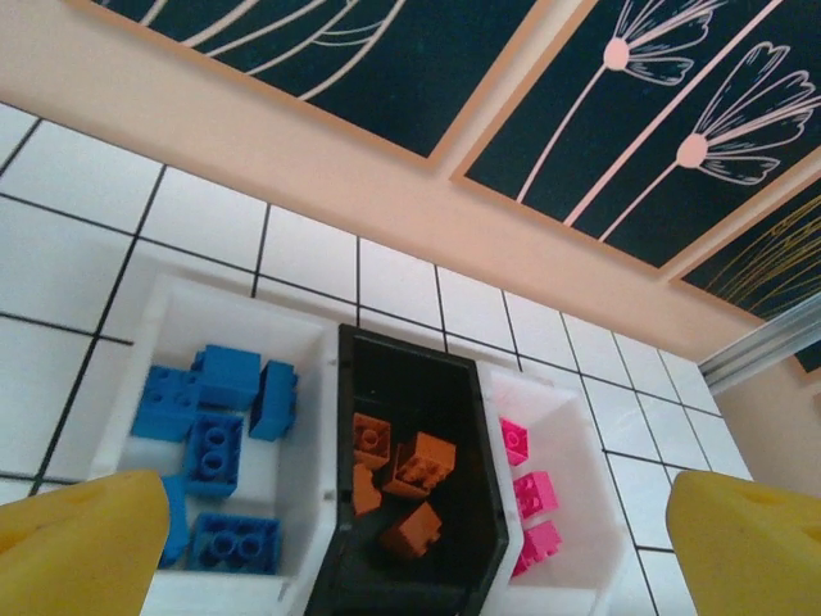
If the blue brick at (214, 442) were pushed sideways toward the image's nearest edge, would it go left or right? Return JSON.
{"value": "left"}
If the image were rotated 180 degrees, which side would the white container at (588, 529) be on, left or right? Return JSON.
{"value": "left"}
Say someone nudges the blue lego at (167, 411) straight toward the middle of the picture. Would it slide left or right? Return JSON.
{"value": "right"}
